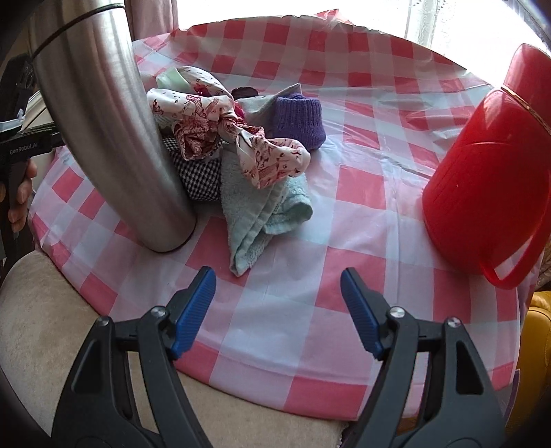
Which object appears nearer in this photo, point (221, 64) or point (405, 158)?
point (405, 158)

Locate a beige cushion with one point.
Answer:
[51,326]

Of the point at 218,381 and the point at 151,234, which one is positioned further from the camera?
the point at 151,234

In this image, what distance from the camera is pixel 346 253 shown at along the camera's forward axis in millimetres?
173

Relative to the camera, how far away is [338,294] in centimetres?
15.3

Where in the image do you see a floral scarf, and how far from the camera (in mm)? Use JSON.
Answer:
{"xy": [241, 144], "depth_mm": 158}

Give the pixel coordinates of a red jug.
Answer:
(489,166)

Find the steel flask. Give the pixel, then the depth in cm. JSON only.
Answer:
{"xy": [110, 131], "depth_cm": 7.9}

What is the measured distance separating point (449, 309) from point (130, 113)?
0.286 meters

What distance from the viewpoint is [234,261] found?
158mm

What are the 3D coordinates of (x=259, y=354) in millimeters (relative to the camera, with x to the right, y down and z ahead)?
(-14, 100, 126)

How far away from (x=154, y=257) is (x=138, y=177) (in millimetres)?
90

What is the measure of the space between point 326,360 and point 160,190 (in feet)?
0.558

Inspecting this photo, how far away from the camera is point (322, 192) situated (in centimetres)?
21.5

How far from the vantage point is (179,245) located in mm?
174

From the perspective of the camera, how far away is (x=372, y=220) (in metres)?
0.193

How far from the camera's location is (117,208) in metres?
0.120

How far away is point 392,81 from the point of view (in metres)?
0.353

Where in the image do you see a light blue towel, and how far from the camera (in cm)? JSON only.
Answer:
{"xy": [265, 213], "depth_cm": 16.3}

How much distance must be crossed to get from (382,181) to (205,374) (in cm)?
25.9

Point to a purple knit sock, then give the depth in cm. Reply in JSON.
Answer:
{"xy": [299, 117], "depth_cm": 21.3}

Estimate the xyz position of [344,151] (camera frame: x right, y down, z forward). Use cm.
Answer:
(8.6, -8.2, 25.8)

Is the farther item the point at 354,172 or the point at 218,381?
the point at 354,172
